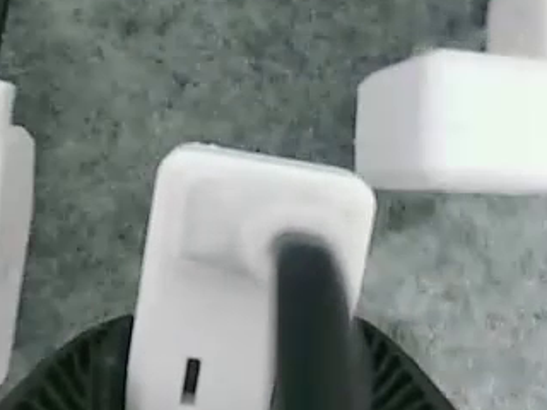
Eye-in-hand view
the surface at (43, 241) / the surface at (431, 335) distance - 84mm.
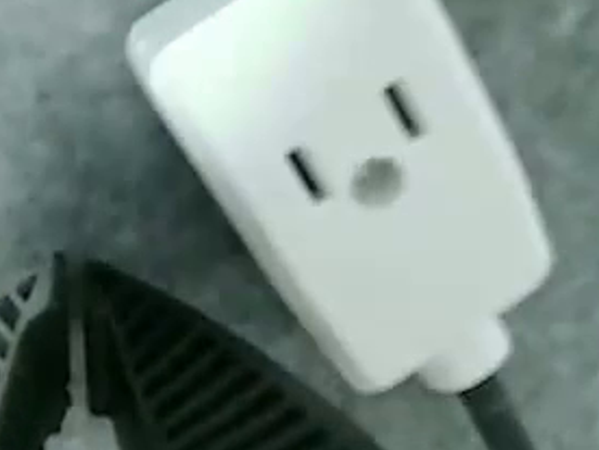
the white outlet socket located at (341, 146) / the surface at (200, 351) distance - 27mm.
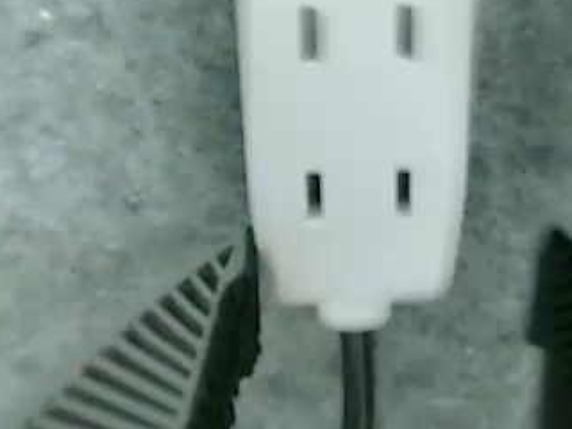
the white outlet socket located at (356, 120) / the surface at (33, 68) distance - 51mm.
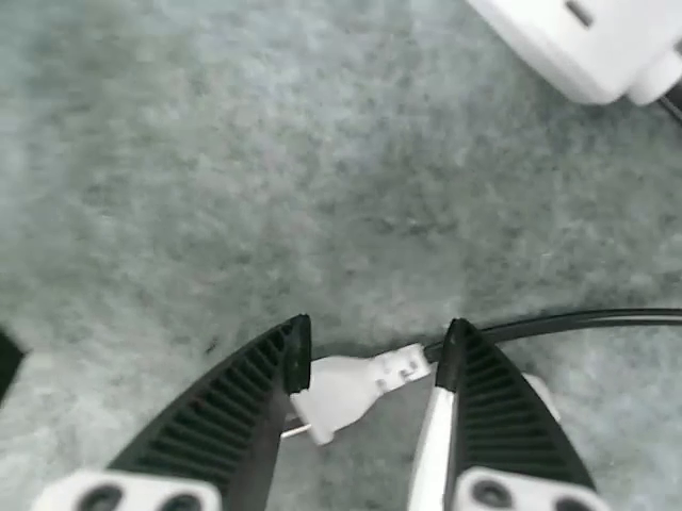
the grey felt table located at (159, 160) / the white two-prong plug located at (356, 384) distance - 85mm.
